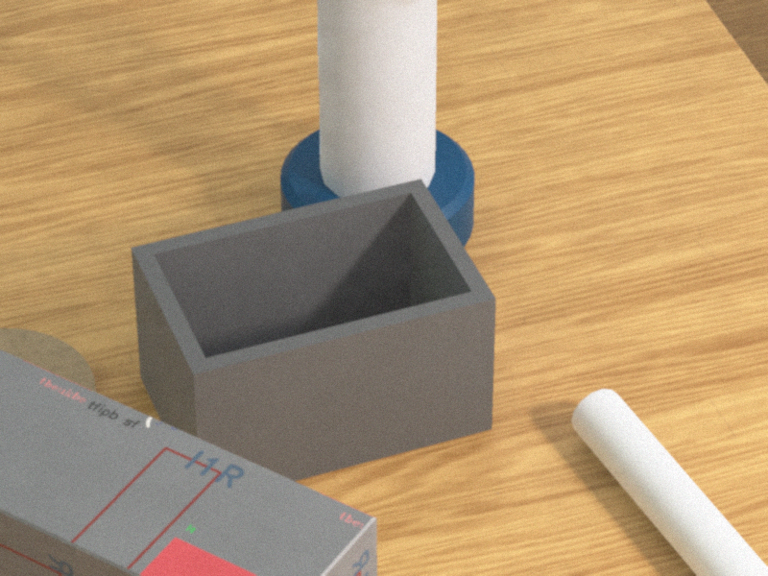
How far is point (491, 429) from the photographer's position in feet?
4.46

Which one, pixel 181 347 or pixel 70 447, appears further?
pixel 181 347

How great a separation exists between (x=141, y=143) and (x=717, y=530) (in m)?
0.40

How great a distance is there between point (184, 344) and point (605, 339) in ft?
0.73

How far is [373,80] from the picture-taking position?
137.8 cm

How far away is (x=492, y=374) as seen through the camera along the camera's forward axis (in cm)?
133.7

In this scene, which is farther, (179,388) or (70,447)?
(179,388)

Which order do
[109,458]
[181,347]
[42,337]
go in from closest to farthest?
1. [109,458]
2. [181,347]
3. [42,337]

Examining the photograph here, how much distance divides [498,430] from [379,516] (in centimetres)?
7.7

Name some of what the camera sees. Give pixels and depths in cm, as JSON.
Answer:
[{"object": "bin", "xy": [328, 372], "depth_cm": 129.9}]

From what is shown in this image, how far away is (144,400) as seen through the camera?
1374 millimetres

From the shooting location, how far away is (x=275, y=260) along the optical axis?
4.461 ft

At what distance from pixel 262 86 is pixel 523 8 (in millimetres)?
154

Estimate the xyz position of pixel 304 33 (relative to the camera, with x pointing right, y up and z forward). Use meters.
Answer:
(-0.042, 0.135, 1.592)

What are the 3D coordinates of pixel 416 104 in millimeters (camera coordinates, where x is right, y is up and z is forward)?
(15, 85, 1396)

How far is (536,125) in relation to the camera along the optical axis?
5.021ft

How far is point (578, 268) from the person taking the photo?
4.740 feet

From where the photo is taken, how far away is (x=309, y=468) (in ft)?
4.37
